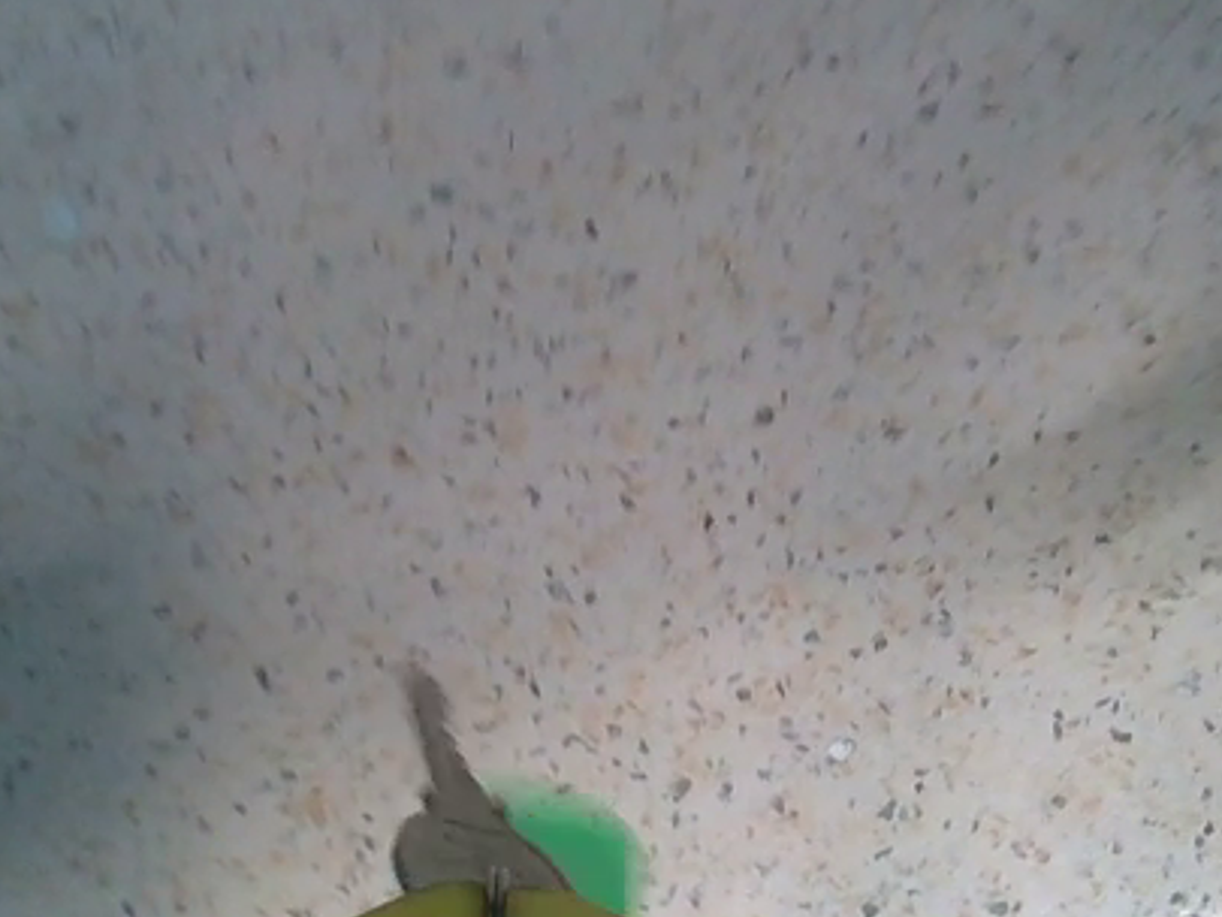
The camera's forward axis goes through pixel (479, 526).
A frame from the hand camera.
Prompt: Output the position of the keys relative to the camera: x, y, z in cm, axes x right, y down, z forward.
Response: (-0.5, 4.8, 20.8)

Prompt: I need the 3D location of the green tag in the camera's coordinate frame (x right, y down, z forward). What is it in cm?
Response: (1.7, 5.7, 20.8)

